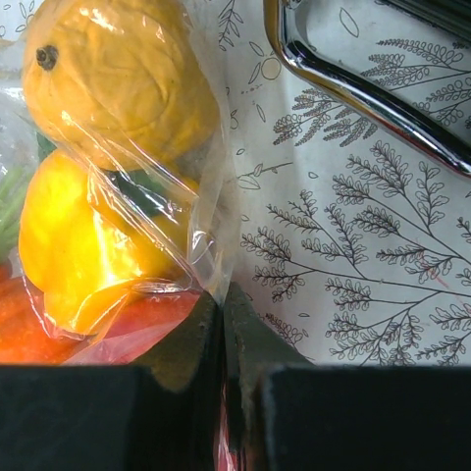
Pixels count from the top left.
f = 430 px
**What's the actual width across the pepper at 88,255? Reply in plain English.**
The pepper at 88,255 is approximately 6.1 cm in width.

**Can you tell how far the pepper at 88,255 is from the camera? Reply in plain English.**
The pepper at 88,255 has a depth from the camera of 16.4 cm.

